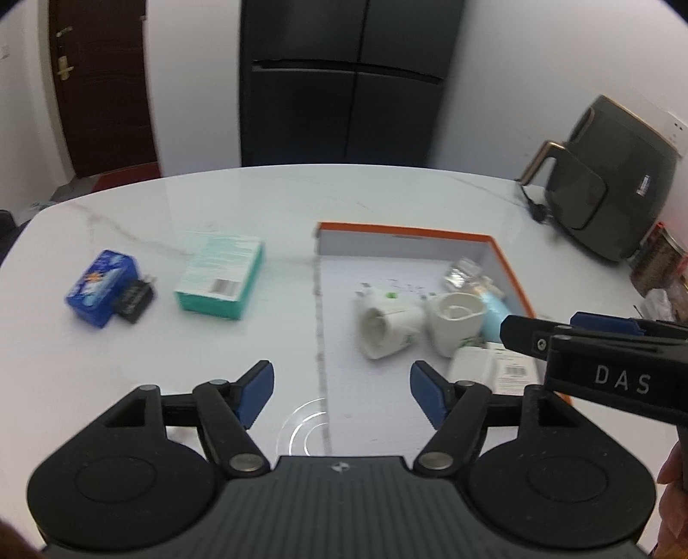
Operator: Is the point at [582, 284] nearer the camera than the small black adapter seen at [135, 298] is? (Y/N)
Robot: N
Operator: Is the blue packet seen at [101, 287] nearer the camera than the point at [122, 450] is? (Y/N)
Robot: N
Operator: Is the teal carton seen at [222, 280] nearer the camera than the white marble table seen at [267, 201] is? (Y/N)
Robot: Y
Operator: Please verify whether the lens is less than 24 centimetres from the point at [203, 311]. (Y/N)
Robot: N
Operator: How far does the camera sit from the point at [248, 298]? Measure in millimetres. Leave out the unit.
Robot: 339
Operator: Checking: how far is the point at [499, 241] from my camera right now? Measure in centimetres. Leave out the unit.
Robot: 48
